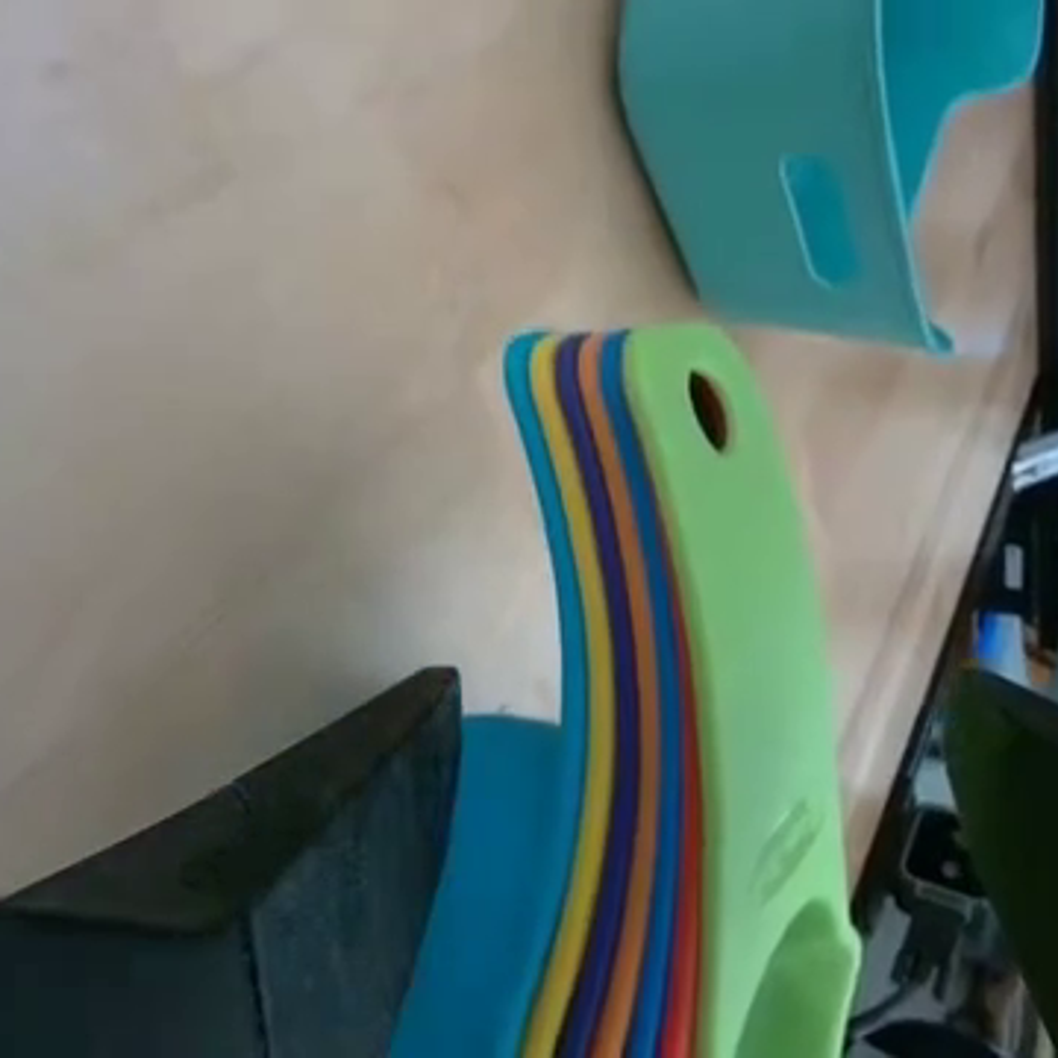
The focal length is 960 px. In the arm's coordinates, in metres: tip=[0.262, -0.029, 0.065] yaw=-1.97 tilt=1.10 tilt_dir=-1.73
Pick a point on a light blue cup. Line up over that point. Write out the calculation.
Light blue cup: at (789, 92)
Spot straight below the gripper: (698, 705)
Offset right in the picture ~ 0.081 m
Offset up in the picture ~ 0.092 m
Picture right, in the arm's axes = (cos(yaw), sin(yaw)) = (cos(-1.97), sin(-1.97)) = (-0.389, -0.921)
Picture up, in the arm's axes = (-sin(yaw), cos(yaw)) = (0.921, -0.389)
Move = offset right * picture right + offset up * picture up = 0.081 * (-0.389, -0.921) + 0.092 * (0.921, -0.389) = (0.053, -0.110) m
Target = tip + move = (0.262, -0.029) + (0.053, -0.110) = (0.315, -0.139) m
Distance to move = sqrt(0.053**2 + (-0.110)**2) = 0.122 m
Lined up already (within 0.02 m)? 0.122 >= 0.02, so no
